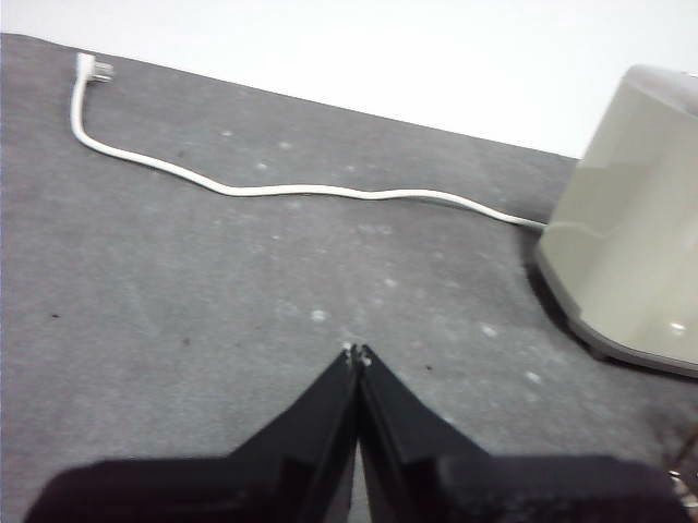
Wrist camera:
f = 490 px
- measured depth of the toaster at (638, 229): 0.312 m
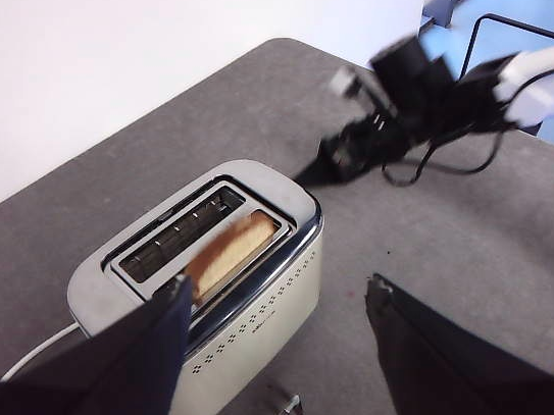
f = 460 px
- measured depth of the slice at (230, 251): 0.423 m
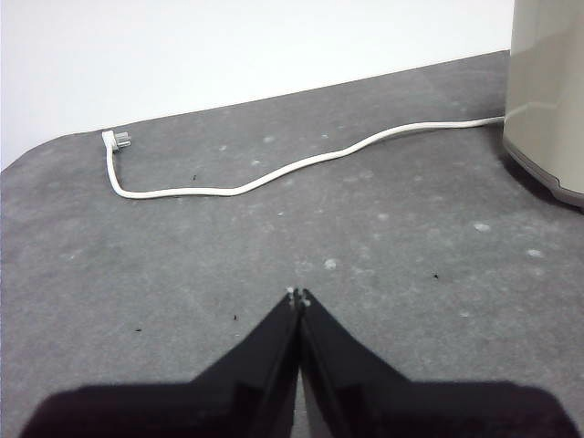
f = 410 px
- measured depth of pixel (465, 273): 0.293 m
